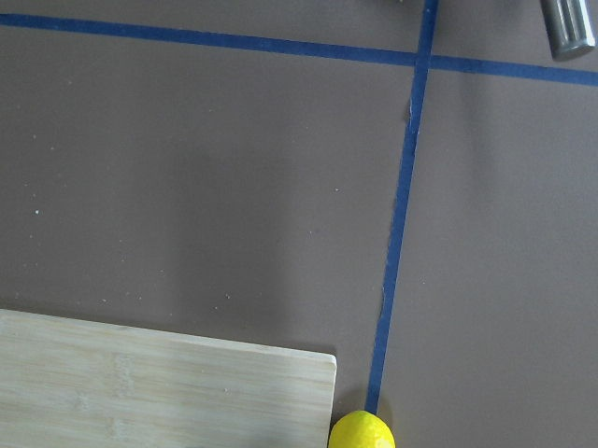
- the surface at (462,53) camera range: 32.3cm
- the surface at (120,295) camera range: 36.3cm
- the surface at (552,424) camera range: 34.8cm
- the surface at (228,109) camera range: 34.0cm
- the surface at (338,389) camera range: 35.7cm
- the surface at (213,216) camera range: 35.0cm
